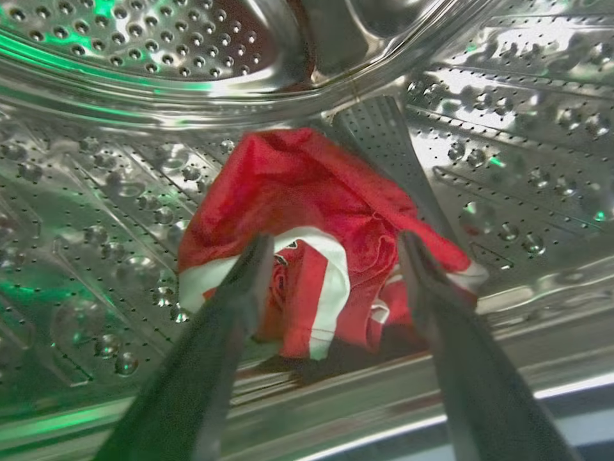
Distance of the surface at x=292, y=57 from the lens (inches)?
12.1 inches
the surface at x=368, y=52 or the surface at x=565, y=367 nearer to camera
the surface at x=565, y=367
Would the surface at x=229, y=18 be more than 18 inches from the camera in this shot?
nope
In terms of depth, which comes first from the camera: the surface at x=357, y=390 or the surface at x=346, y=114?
the surface at x=357, y=390
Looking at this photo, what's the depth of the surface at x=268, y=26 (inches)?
11.2 inches
